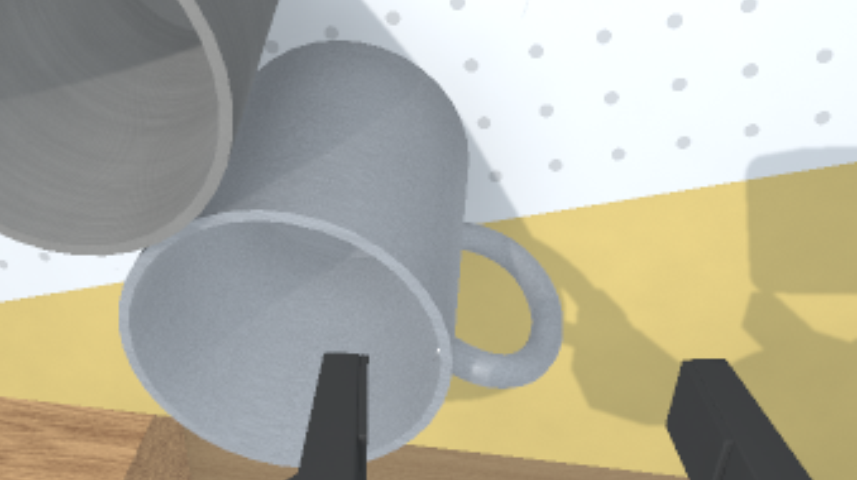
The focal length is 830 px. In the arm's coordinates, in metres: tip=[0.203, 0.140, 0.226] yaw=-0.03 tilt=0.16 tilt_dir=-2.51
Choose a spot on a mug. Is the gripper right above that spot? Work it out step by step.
Mug: pixel (314, 294)
Spot straight below the gripper: (514, 35)
Offset right in the picture ≈ -0.063 m
Offset up in the picture ≈ -0.091 m
Picture right, in the arm's axes = (cos(yaw), sin(yaw)) = (cos(-0.03), sin(-0.03)) = (1.000, -0.030)
Picture up, in the arm's axes = (-sin(yaw), cos(yaw)) = (0.030, 1.000)
Move = offset right · picture right + offset up · picture up = -0.063 · (1.000, -0.030) + (-0.091) · (0.030, 1.000) = (-0.066, -0.089) m
New position = tip + move = (0.203, 0.140) + (-0.066, -0.089) = (0.137, 0.051) m
Length of the move = √((-0.066)² + (-0.089)²) = 0.111 m
Lined up (within 0.02 m)? 0.111 ≥ 0.02, so no
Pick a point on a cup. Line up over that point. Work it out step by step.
Cup: pixel (66, 36)
Spot straight below the gripper: (514, 35)
Offset right in the picture ≈ -0.132 m
Offset up in the picture ≈ 0.008 m
Picture right, in the arm's axes = (cos(yaw), sin(yaw)) = (cos(-0.03), sin(-0.03)) = (1.000, -0.030)
Picture up, in the arm's axes = (-sin(yaw), cos(yaw)) = (0.030, 1.000)
Move = offset right · picture right + offset up · picture up = -0.132 · (1.000, -0.030) + 0.008 · (0.030, 1.000) = (-0.132, 0.012) m
New position = tip + move = (0.203, 0.140) + (-0.132, 0.012) = (0.071, 0.152) m
Length of the move = √((-0.132)² + 0.012²) = 0.133 m
Lined up to begin with (within 0.02 m)? 0.133 ≥ 0.02, so no
